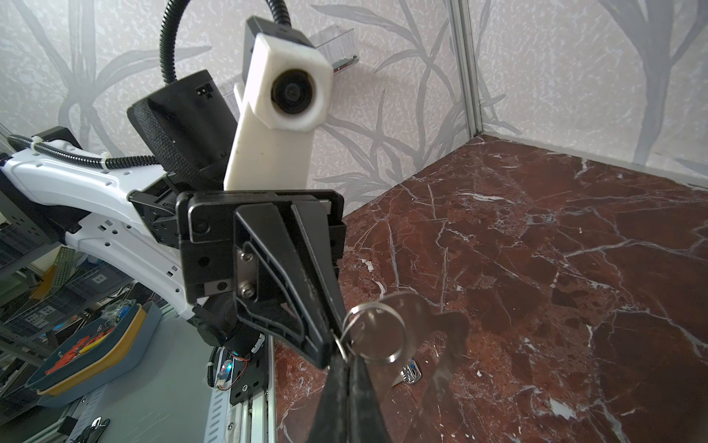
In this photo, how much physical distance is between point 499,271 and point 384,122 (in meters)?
0.487

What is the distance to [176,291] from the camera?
0.390m

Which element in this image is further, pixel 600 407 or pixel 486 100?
pixel 486 100

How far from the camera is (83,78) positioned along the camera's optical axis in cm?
51.1

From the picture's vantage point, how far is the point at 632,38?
38.7 centimetres

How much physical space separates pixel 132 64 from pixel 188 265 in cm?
62.0

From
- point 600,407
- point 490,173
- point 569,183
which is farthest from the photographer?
point 490,173

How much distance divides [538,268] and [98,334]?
1.034 meters

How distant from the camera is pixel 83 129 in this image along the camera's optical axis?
54.6 cm

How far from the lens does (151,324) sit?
68.7cm

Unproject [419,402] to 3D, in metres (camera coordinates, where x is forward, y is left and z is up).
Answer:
(0.317, -0.095, -0.214)

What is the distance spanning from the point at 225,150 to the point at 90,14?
0.584 metres

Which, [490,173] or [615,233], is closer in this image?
[615,233]

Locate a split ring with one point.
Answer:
[375, 330]

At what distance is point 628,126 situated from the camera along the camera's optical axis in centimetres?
44.3

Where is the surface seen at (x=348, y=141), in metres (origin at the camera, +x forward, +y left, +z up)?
(0.713, -0.010, 0.218)

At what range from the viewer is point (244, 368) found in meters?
0.459

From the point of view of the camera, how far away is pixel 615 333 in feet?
0.933
